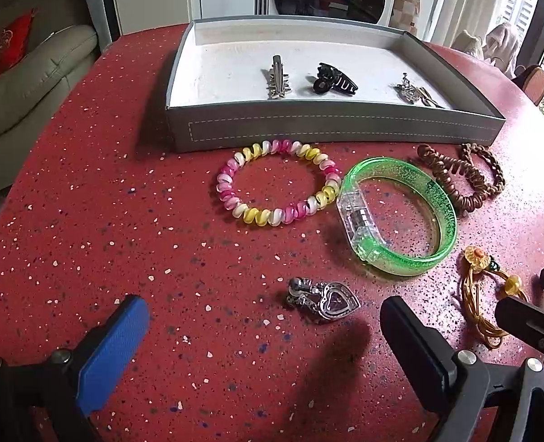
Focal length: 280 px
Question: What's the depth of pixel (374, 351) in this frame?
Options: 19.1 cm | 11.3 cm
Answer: 11.3 cm

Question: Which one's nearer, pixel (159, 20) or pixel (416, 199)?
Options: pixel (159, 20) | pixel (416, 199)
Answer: pixel (416, 199)

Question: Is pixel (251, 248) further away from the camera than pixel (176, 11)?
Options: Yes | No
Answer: No

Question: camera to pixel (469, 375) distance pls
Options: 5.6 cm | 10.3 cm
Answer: 5.6 cm

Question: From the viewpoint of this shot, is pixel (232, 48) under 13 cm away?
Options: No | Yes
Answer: No

